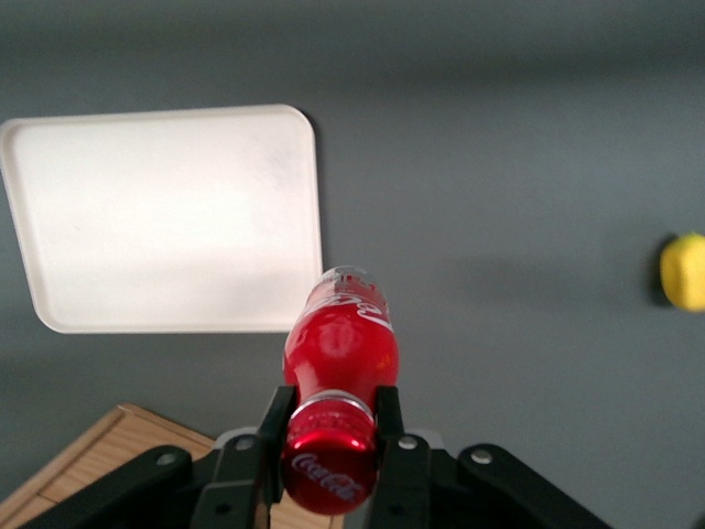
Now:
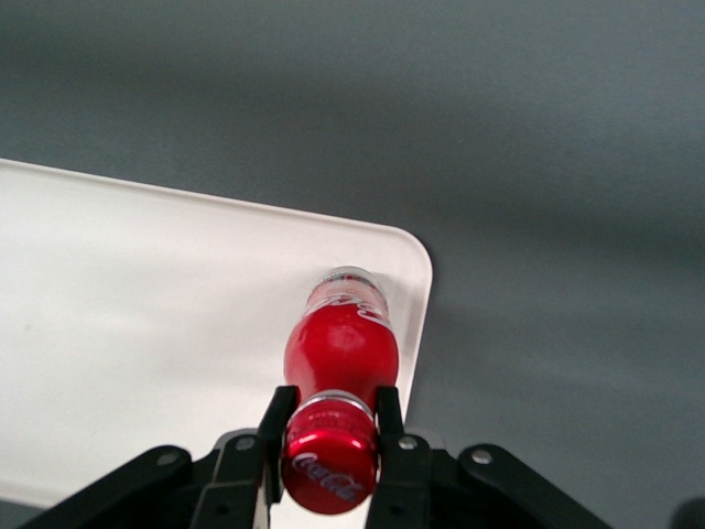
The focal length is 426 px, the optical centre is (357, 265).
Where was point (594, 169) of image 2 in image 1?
[399, 36]
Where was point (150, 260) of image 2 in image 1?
[132, 166]
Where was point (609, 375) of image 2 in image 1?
[439, 175]
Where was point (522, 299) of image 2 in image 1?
[371, 137]
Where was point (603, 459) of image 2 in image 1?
[446, 232]
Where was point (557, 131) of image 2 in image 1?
[369, 15]
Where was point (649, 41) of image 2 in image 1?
out of view
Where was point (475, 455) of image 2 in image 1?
on the gripper
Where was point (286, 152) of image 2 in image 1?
[197, 73]
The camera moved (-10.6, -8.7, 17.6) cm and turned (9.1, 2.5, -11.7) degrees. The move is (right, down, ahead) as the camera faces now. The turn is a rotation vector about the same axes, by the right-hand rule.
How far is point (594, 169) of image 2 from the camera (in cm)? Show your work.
In image 1: (399, 36)
Lens distortion: small
With the camera's turn undone = (399, 36) rotated by (-9.1, -2.5, 11.7) degrees = (414, 128)
Shift in x = 414 - 594 = -180 px
Pixels from centre = 414 - 357 = 57 px
Depth = (focal length * move right - pixels from centre * move ahead) / shift = (426 * (-10.6) - 57 * 17.6) / (-180) = (-4515.6 - 1003.2) / (-180) = -5518.8 / (-180) = 30.7 cm
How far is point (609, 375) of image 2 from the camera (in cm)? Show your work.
In image 1: (439, 175)
Lens distortion: small
With the camera's turn undone = (439, 175) rotated by (-9.1, -2.5, 11.7) degrees = (428, 260)
Shift in x = 428 - 609 = -181 px
Pixels from centre = 428 - 357 = 71 px
Depth = (focal length * move right - pixels from centre * move ahead) / shift = (426 * (-10.6) - 71 * 17.6) / (-181) = (-4515.6 - 1249.6) / (-181) = -5765.2 / (-181) = 31.9 cm
